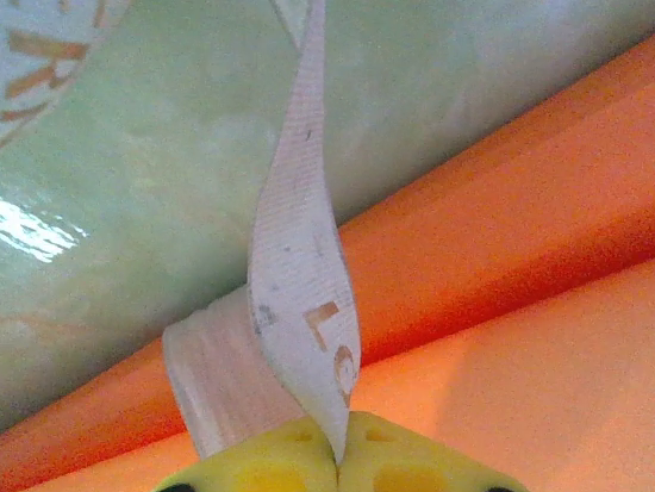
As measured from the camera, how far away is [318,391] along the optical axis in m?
0.072

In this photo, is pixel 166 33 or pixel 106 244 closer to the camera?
pixel 166 33

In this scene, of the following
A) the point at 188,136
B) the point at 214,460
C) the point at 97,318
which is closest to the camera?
the point at 214,460

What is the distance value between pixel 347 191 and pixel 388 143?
15 mm

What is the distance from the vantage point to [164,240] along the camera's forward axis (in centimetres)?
10.5

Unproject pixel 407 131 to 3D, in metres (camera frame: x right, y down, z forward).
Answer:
(0.019, -0.027, 0.110)

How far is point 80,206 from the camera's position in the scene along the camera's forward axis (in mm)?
92

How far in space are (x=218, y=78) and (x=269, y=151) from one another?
1.9cm

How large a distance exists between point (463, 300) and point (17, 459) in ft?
0.437

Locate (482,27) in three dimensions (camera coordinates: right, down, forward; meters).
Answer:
(0.033, -0.046, 0.099)

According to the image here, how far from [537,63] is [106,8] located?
0.302 feet

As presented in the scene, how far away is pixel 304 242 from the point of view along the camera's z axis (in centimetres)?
7.7

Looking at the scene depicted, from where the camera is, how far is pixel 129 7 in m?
0.074

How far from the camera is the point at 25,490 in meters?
0.139

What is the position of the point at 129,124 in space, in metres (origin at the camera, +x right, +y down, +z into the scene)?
(-0.036, -0.022, 0.086)

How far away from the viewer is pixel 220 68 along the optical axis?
8.5 cm

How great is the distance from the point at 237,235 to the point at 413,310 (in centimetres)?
5.2

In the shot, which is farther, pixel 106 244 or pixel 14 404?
pixel 14 404

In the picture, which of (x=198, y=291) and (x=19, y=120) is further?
(x=198, y=291)

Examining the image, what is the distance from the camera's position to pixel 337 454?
7.0 centimetres

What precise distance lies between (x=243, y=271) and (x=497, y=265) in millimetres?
66

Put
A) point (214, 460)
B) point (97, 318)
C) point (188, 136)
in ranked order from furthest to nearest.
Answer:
point (97, 318)
point (188, 136)
point (214, 460)

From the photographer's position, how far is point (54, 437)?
12.7 centimetres
